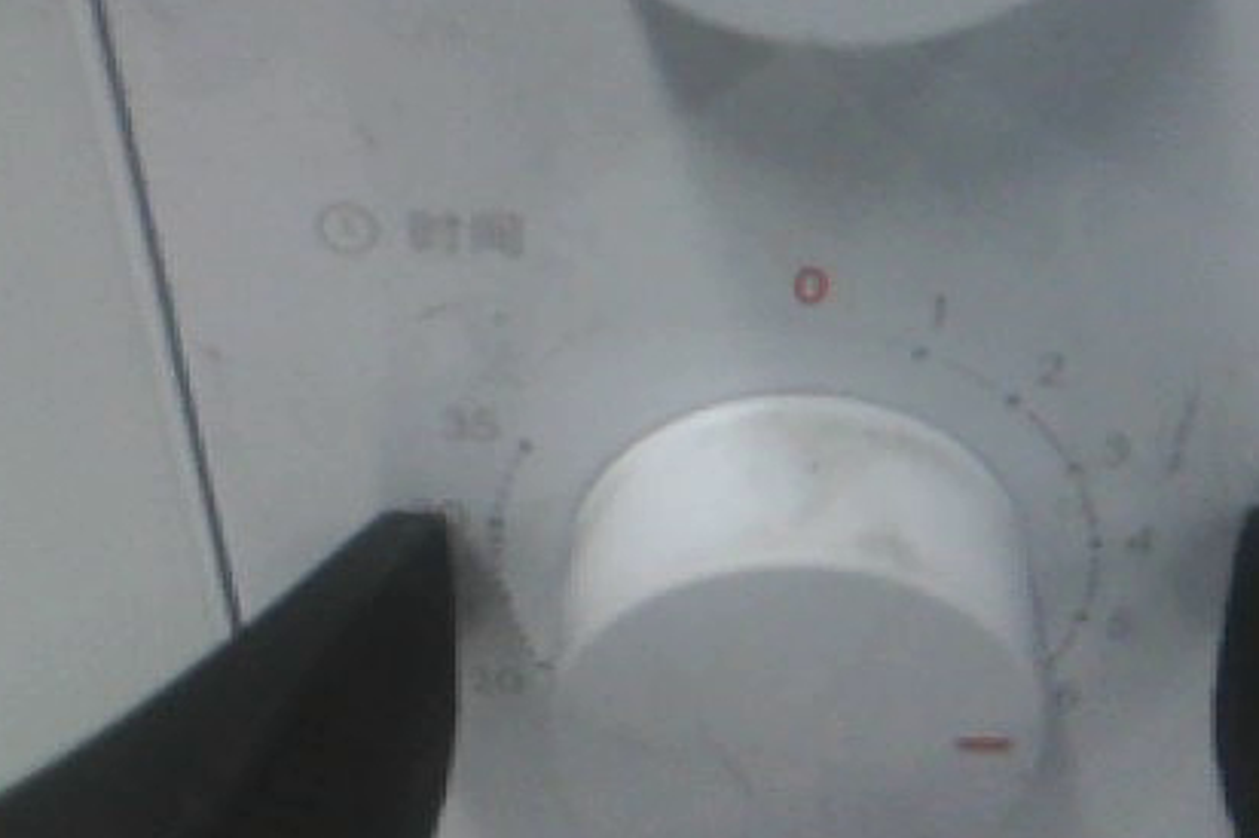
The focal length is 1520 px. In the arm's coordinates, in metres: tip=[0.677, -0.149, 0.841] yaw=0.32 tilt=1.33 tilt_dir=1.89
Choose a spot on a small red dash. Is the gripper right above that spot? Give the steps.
Small red dash: pixel (982, 744)
Going straight down, the gripper lands at: (841, 614)
Gap right in the picture ≈ 0.010 m
Gap up in the picture ≈ -0.011 m
Picture right, in the arm's axes = (cos(yaw), sin(yaw)) = (cos(0.32), sin(0.32)) = (0.949, 0.315)
Picture up, in the arm's axes = (-sin(yaw), cos(yaw)) = (-0.315, 0.949)
Move = gap right · picture right + gap up · picture up = 0.010 · (0.949, 0.315) + (-0.011) · (-0.315, 0.949) = (0.013, -0.007) m
Target = tip + move = (0.677, -0.149) + (0.013, -0.007) = (0.690, -0.156) m
Length of the move = √(0.013² + (-0.007)²) = 0.015 m
Lined up (within 0.02 m)? 0.015 < 0.02, so yes
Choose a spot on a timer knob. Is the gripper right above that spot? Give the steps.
Timer knob: pixel (799, 597)
Going straight down, the gripper lands at: (841, 614)
Gap right in the picture ≈ -0.003 m
Gap up in the picture ≈ -0.009 m
Picture right, in the arm's axes = (cos(yaw), sin(yaw)) = (cos(0.32), sin(0.32)) = (0.949, 0.315)
Picture up, in the arm's axes = (-sin(yaw), cos(yaw)) = (-0.315, 0.949)
Move = gap right · picture right + gap up · picture up = -0.003 · (0.949, 0.315) + (-0.009) · (-0.315, 0.949) = (0.000, -0.009) m
Target = tip + move = (0.677, -0.149) + (0.000, -0.009) = (0.677, -0.158) m
Length of the move = √(0.000² + (-0.009)²) = 0.009 m
Lined up (within 0.02 m)? 0.009 < 0.02, so yes
